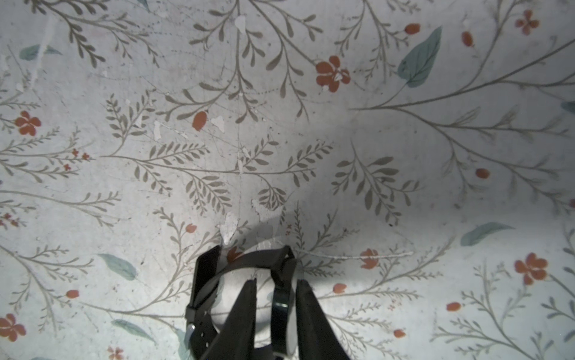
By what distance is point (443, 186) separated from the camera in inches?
4.72

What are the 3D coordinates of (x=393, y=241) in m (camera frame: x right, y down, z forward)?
(0.070, 0.037, 0.123)

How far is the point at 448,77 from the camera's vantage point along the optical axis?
0.12 m

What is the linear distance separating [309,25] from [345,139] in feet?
0.21

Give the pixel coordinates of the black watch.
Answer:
[202,296]

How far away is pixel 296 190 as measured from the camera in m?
0.12

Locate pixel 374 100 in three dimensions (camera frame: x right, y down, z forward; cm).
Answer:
(5.5, -4.1, 11.6)

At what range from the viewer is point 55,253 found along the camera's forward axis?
0.13 meters

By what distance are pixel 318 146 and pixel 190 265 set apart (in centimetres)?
10.4

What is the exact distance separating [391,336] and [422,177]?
0.313 feet

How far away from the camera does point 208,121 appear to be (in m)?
0.12

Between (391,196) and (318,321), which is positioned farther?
(391,196)

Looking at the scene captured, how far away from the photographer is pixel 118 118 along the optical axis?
0.12 m

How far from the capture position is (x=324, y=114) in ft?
0.38

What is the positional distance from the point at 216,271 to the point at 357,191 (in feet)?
0.32

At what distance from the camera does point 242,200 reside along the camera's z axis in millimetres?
122

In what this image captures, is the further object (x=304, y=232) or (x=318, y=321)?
(x=304, y=232)
